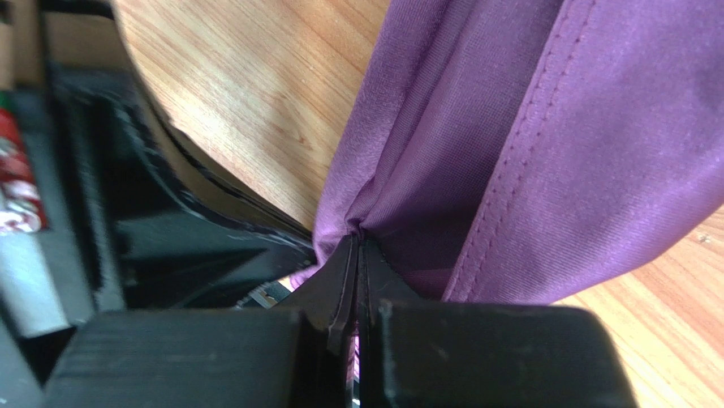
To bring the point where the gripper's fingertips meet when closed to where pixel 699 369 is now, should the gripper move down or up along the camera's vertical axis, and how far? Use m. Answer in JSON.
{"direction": "down", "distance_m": 0.042}

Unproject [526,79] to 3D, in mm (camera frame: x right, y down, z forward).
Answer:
(48, -35, 103)

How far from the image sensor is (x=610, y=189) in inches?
3.82

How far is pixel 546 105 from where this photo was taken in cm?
10.0

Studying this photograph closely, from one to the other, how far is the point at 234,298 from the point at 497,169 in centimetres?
10.4

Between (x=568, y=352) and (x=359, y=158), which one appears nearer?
(x=568, y=352)

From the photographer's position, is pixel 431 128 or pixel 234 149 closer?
pixel 431 128

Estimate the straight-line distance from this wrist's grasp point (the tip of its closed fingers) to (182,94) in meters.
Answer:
0.10

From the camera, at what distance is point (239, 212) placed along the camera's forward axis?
0.11 meters

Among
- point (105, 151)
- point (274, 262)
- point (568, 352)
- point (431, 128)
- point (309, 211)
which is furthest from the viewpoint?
point (309, 211)

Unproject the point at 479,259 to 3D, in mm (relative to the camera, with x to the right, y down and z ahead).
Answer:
(35, 16, 104)

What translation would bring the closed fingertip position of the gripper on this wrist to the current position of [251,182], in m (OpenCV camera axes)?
(-0.048, -0.026, 0.016)

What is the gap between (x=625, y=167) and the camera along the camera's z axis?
96 mm

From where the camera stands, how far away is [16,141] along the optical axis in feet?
0.15

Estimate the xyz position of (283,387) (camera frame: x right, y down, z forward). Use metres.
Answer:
(-0.007, 0.017, 0.033)

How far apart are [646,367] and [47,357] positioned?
0.19 metres

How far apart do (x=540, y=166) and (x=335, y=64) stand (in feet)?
0.24

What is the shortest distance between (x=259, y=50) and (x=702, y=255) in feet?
0.53

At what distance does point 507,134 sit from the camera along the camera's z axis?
11.2 cm

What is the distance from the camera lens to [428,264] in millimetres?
135

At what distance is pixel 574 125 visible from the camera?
9.9 cm

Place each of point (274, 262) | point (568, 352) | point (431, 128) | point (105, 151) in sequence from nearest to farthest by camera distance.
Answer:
point (568, 352) → point (105, 151) → point (431, 128) → point (274, 262)

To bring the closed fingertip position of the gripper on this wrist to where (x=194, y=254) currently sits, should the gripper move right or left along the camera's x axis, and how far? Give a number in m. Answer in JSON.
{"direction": "left", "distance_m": 0.049}

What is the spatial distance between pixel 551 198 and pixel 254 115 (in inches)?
4.40

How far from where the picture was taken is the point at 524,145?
105 mm

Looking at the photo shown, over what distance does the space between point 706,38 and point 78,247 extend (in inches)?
5.47

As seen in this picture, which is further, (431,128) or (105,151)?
(431,128)
